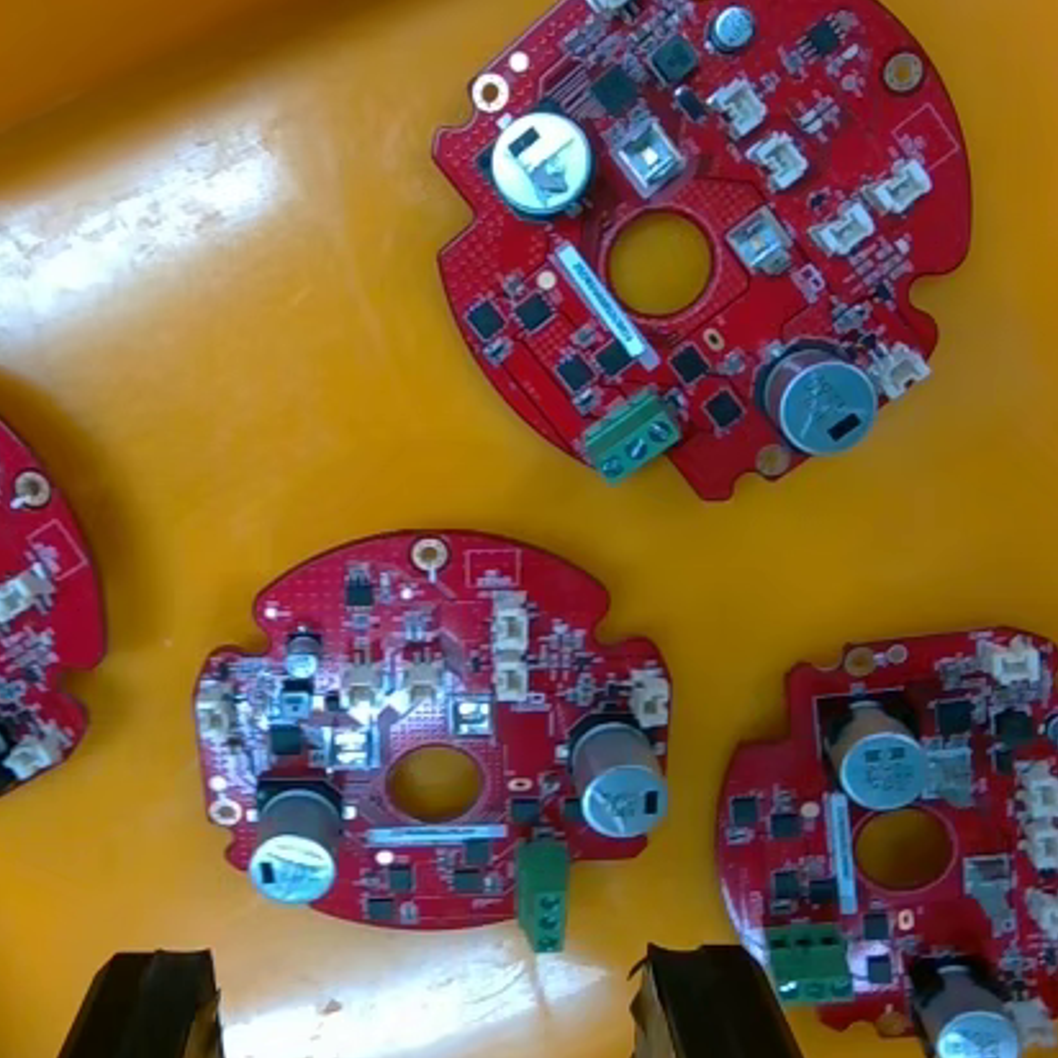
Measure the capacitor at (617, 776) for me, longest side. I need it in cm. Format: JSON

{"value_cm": 2.2}

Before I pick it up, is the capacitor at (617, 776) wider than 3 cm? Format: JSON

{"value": false}

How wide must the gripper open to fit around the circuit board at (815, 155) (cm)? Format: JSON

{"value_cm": 9.1}

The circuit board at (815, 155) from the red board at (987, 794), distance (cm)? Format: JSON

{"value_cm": 12.9}

